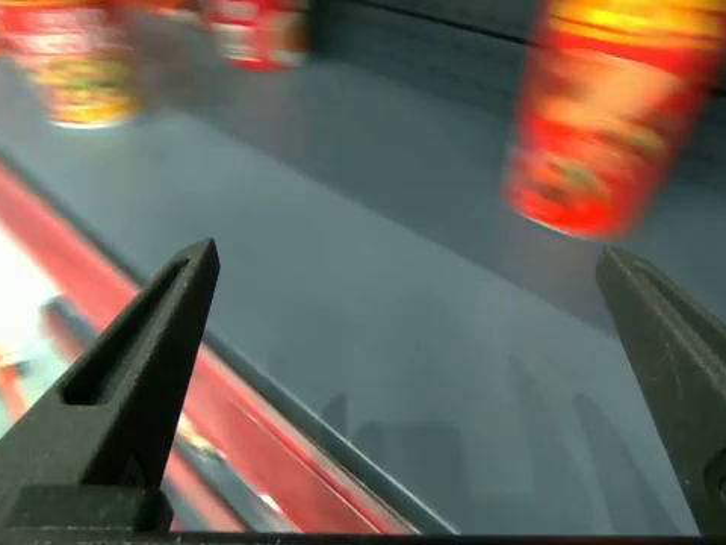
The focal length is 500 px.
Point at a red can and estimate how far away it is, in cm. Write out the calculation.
Location: (259, 28)
Endpoints: (215, 34), (306, 34)
Span in the image = 306 - 215 = 91 px
Actual span ~ 8.4 cm
Depth = focal length * actual span / span in the image = 500 * 8.4 / 91 = 46.2 cm
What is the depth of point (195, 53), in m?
0.502
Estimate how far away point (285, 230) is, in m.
0.311
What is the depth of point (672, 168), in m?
0.363
